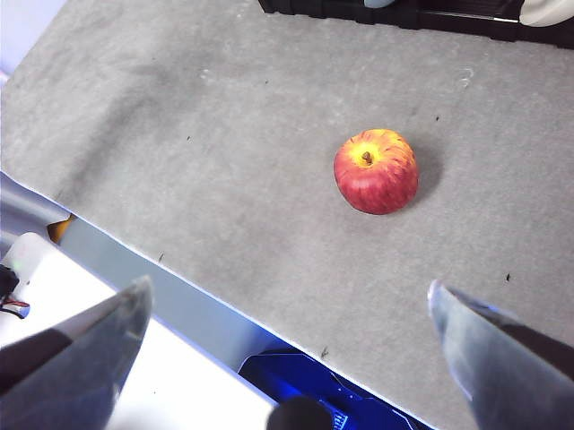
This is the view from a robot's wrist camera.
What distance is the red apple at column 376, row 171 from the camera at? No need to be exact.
13 in

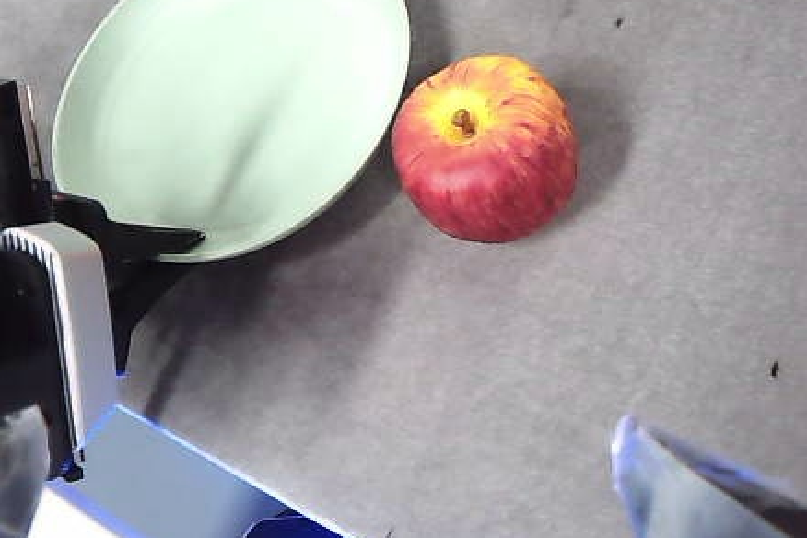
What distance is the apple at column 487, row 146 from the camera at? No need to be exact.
12 in

